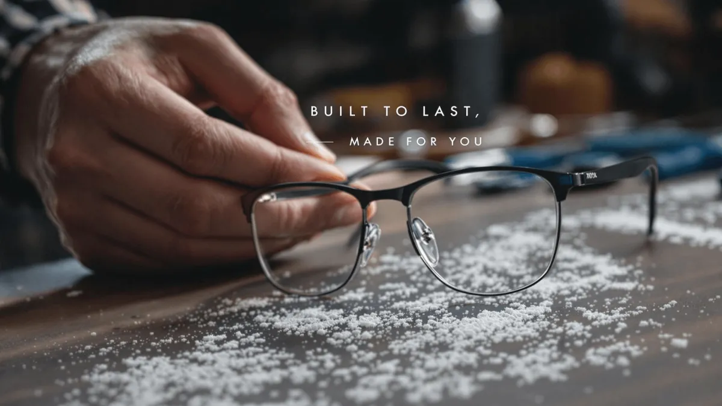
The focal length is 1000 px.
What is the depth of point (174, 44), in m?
0.36
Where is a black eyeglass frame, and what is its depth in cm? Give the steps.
Pixel: (441, 173)
Edges: (250, 222), (657, 182)
Apparent size = √((657 − 250)² + (222 − 182)²) = 409 px
Real size ≈ 14.2 cm
Distance from the camera = focal length × real size ÷ apparent size = 1000 × 14.2 ÷ 409 = 34.7 cm
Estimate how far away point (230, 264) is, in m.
0.37
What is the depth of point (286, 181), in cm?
35.5
